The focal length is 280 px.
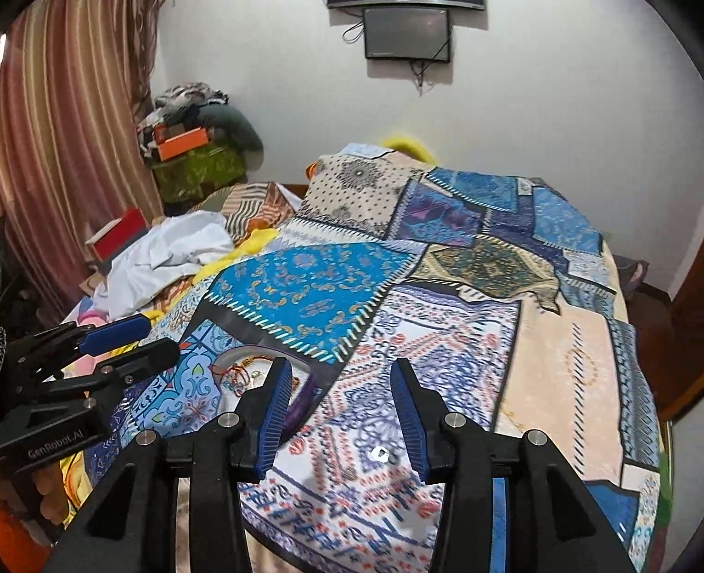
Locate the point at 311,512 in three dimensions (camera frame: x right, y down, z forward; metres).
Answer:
(-0.024, 0.145, 0.139)

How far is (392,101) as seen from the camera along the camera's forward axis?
1183mm

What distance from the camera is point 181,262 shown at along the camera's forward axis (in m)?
0.675

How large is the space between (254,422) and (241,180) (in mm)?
1878

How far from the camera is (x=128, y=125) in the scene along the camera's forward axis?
1.118 m

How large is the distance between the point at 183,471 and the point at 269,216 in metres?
0.997

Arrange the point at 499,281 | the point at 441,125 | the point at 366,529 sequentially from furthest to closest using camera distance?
the point at 441,125 → the point at 499,281 → the point at 366,529

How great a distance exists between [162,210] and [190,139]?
1.898 feet

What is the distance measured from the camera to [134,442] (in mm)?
55

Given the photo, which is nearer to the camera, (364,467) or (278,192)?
(364,467)

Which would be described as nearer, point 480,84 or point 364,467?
point 364,467

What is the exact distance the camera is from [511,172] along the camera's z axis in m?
1.195

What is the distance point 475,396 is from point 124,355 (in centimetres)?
24.8

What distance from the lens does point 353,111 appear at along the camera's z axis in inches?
50.22

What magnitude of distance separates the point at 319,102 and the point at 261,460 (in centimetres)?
161.2

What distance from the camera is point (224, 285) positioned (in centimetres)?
36.7

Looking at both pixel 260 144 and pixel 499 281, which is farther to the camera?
pixel 260 144

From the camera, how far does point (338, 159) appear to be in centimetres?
64.6

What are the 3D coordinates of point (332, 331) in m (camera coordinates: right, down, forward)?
(-0.022, 0.050, 0.316)

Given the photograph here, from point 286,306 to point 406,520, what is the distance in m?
0.271

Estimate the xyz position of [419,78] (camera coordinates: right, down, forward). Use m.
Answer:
(0.335, -0.985, 1.057)

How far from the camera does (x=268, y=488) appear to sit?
152 mm

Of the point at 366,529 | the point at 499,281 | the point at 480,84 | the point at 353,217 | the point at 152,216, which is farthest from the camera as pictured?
the point at 152,216
